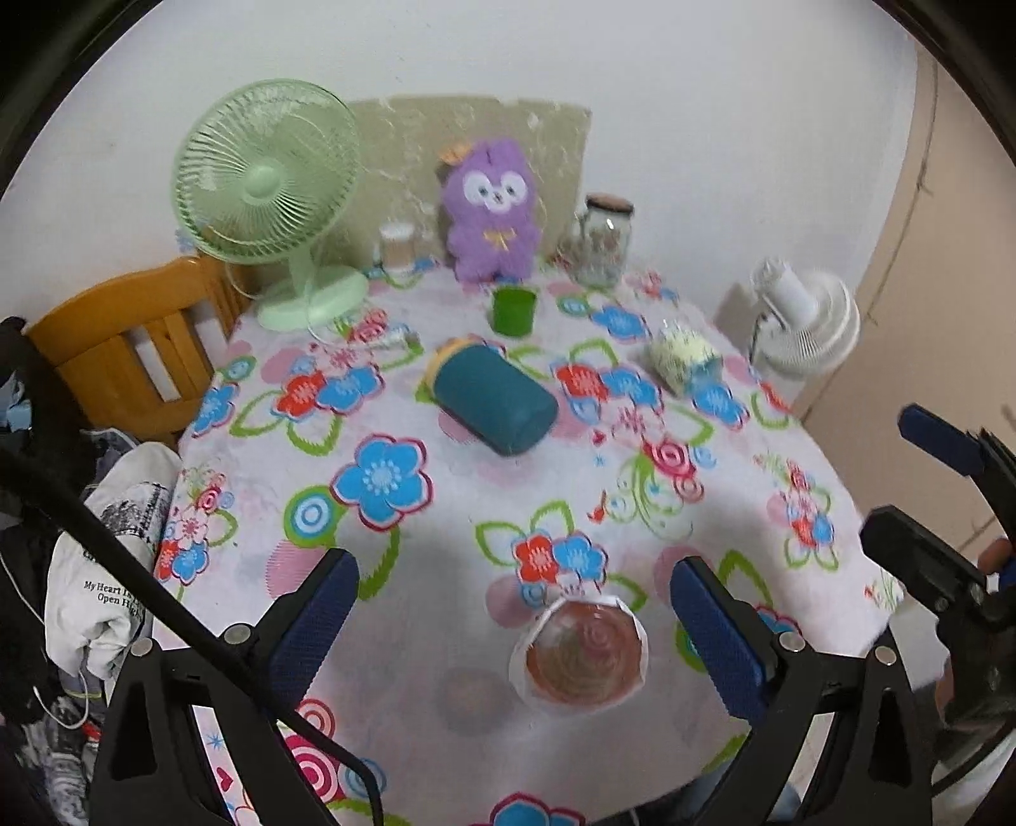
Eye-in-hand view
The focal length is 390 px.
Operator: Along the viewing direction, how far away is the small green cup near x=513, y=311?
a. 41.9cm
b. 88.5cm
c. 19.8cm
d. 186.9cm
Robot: a.
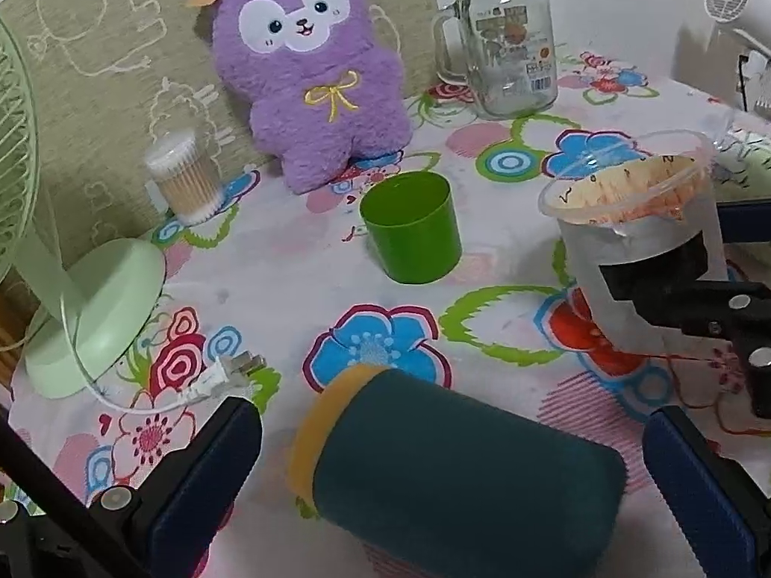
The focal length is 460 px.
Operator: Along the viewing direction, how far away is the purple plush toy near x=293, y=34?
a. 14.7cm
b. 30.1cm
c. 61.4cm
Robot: b.
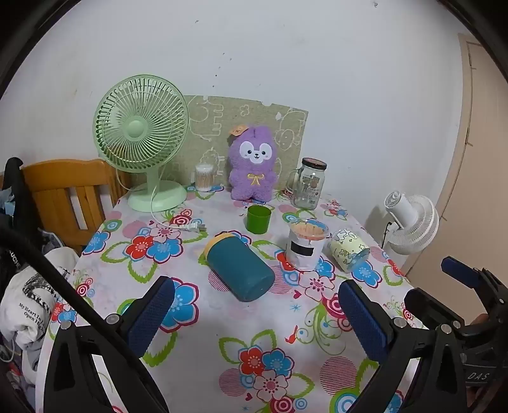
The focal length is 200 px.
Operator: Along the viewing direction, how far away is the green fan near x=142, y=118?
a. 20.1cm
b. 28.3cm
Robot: b.
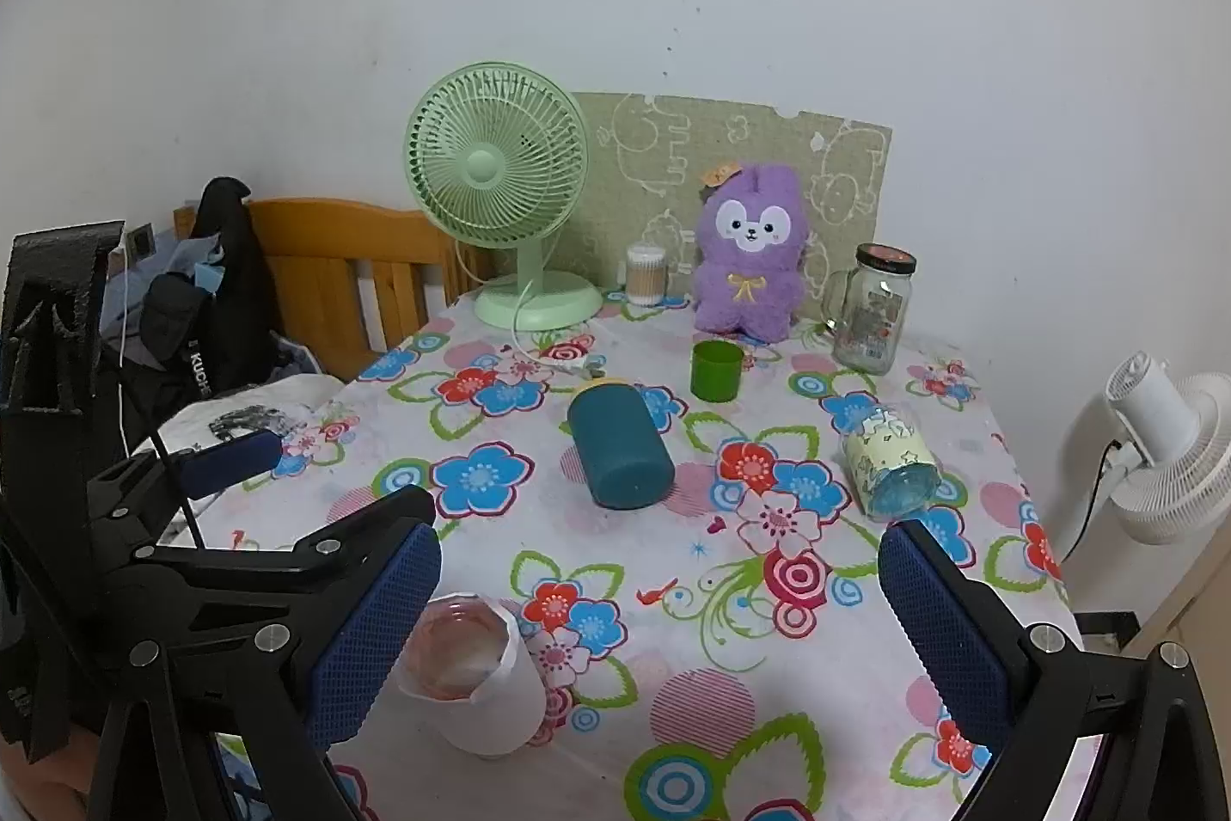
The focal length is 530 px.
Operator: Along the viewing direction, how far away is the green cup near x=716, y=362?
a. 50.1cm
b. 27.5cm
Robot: a.
